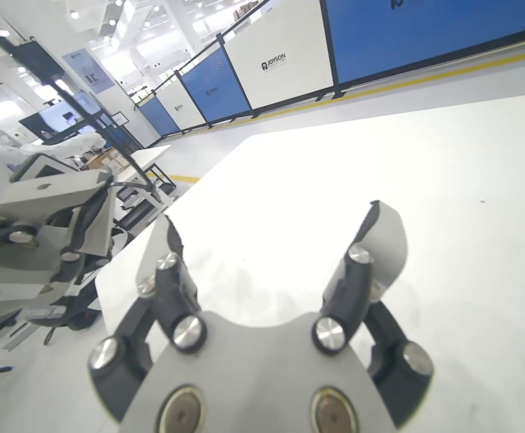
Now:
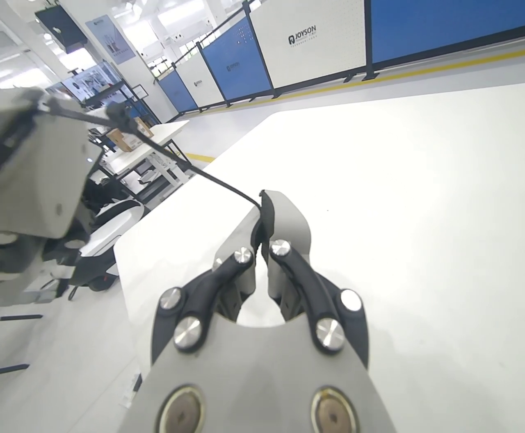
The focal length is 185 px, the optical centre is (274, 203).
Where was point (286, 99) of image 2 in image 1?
[264, 118]
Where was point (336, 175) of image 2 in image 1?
[304, 189]
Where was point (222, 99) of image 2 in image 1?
[203, 121]
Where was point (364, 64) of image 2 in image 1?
[332, 84]
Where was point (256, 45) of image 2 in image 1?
[233, 71]
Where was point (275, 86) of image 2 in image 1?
[253, 107]
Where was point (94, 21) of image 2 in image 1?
[71, 55]
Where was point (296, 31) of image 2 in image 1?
[268, 59]
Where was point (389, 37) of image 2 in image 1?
[351, 61]
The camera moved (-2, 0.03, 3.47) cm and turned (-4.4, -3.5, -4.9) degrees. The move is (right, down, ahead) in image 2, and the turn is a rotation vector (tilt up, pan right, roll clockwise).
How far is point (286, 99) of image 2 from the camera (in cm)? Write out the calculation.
In image 1: (264, 118)
Lens distortion: small
Corrected for the turn = (264, 118) rotated by (4.4, 3.5, 4.9) degrees = (283, 100)
Disparity in x = 283 - 286 = -3 px, too small to triangulate
Depth by eye: about 253.0 cm
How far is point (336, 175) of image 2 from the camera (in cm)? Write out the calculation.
In image 1: (304, 189)
Lens distortion: small
Corrected for the turn = (304, 189) rotated by (4.4, 3.5, 4.9) degrees = (318, 178)
Disparity in x = 318 - 336 = -18 px
Pixels from centre = 318 - 274 = 44 px
Depth = (focal length * move right - pixels from centre * move ahead) / disparity = (185 * (-2) - 44 * 3.47) / (-18) = (-370 - 152.68) / (-18) = -522.68 / (-18) = 29.0 cm
